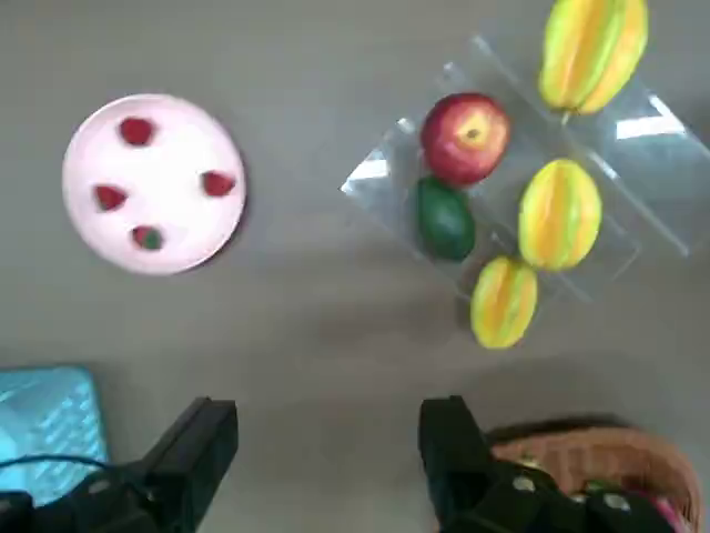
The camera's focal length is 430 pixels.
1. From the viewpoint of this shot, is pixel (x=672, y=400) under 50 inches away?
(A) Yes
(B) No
A
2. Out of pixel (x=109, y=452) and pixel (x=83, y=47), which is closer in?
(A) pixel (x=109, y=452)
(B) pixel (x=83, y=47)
B
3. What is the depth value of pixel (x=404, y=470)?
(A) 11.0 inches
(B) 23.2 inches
B
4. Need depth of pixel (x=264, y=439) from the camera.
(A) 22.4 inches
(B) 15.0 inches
A
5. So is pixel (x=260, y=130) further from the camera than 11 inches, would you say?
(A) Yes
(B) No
A
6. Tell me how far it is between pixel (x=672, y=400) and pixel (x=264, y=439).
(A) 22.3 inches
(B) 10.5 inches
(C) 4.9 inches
A
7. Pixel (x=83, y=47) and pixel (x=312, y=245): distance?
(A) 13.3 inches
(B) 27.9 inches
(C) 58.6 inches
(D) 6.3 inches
A
